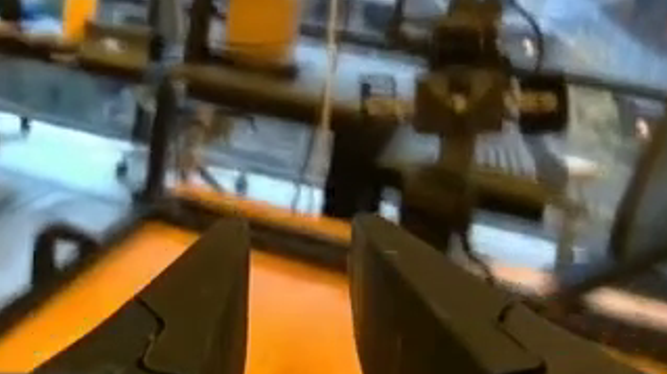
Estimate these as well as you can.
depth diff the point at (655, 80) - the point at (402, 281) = 116.8 in
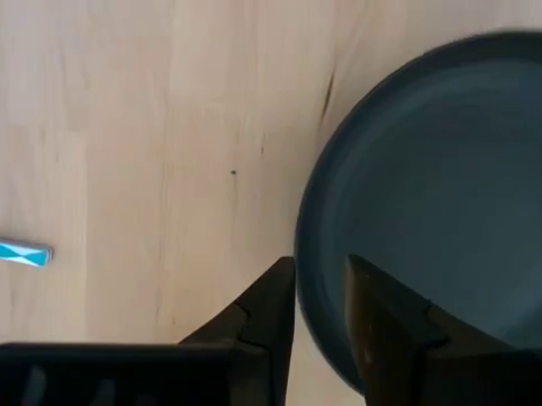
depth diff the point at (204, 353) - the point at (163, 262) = -8.3 in
